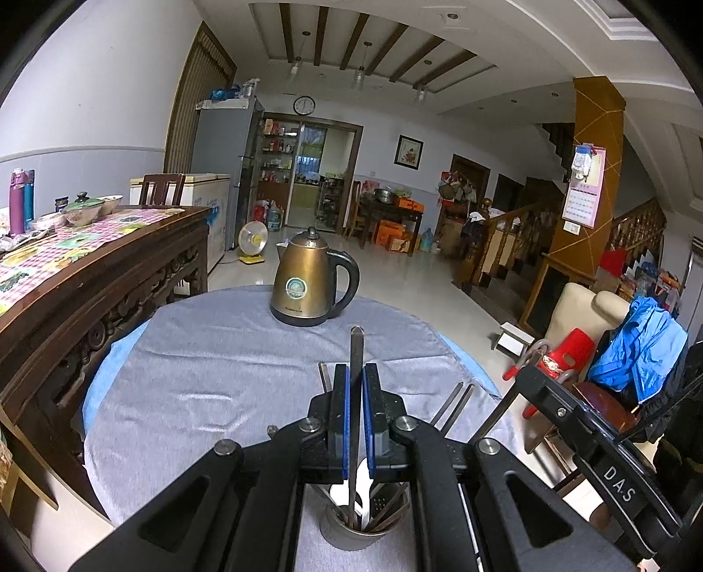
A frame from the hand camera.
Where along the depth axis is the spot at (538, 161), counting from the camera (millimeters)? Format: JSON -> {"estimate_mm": 4229}
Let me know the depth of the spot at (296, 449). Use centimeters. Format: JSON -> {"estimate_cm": 6.8}
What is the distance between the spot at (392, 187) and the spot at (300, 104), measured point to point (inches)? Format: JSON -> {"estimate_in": 89.3}
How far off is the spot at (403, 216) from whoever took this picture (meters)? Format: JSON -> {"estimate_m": 4.257}
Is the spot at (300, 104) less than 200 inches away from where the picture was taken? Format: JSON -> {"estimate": true}
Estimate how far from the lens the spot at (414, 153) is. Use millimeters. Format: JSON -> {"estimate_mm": 4359}
